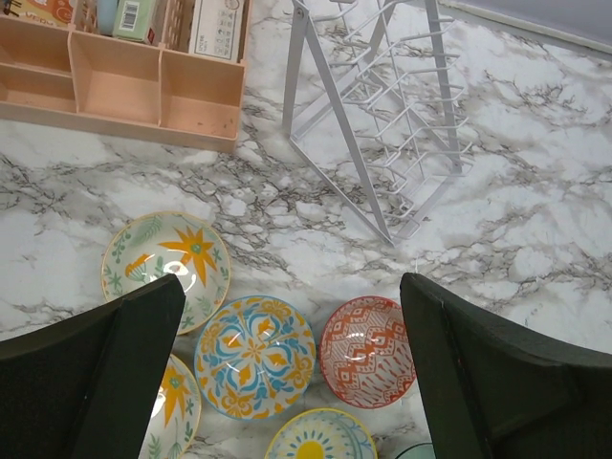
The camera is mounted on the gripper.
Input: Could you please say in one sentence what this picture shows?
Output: A gripper's two dark fingers reach over several colourful patterned bowls on a marble-look surface, with a wire rack and a divided organizer behind them.
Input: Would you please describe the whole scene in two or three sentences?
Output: Several bowls with floral and geometric patterns sit on a white surface with grey marble veining, between and around two dark gripper fingers. Behind them stands a pale metal wire rack. A peach-coloured organizer with compartments, some holding small packages, is at the upper left.
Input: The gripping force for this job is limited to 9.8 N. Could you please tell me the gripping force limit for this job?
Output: 9.8 N
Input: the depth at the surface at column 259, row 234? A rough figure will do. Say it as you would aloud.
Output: Forty-five centimetres
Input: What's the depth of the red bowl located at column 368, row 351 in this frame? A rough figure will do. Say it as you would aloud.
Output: Forty-five centimetres
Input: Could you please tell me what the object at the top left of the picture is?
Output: A peach-coloured organizer with compartments
